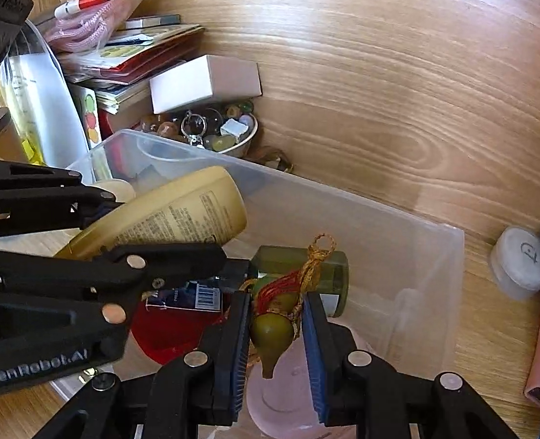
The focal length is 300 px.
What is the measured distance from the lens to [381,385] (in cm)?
6.4

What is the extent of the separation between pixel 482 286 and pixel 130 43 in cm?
36.7

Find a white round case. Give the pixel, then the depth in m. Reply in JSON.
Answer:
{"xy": [520, 262], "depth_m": 0.186}

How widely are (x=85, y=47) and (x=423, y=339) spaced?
335 millimetres

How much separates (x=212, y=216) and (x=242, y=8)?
21.1 cm

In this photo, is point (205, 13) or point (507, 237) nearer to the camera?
point (507, 237)

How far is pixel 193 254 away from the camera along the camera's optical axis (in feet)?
0.396

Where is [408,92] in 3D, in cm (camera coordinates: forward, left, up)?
(20.7, -10.9, 10.1)

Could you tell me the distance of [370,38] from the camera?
7.65 inches

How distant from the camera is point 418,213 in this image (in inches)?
10.39

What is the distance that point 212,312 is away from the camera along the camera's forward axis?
6.72 inches

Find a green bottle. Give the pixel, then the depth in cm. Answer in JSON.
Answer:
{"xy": [332, 276], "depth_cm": 15.9}

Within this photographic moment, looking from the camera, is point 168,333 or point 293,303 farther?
point 168,333

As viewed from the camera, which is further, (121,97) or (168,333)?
(121,97)

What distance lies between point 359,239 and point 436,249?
0.151 ft

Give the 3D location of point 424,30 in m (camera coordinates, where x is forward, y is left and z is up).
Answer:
(0.169, -0.113, 0.140)

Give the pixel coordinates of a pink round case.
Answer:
[297, 411]

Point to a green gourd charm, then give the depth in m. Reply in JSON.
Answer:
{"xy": [273, 333], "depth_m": 0.103}

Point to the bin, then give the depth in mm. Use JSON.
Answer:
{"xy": [444, 274], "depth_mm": 135}

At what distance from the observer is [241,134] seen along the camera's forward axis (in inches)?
9.55

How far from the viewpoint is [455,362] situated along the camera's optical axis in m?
0.160

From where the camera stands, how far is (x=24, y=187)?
10.7 centimetres
